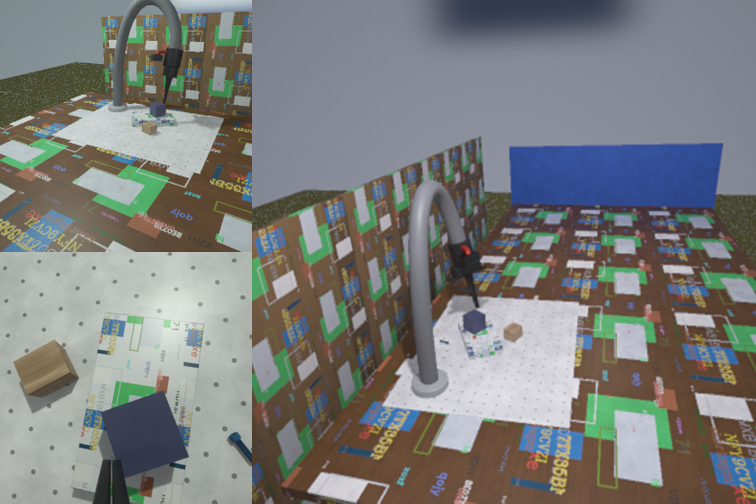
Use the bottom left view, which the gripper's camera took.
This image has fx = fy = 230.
if the hand moves 13 centimeters straight ahead, does it still fall short of the bolt at x=243, y=447
Return a boolean. Answer: False
Distance between end-effector fingertips and the cube at x=144, y=434? Roughly is fine. Answer: 3 centimeters.
How far sideways must you move the gripper to be aligned with the bolt at x=243, y=447? Roughly is fine. Answer: 12 centimeters to the right.
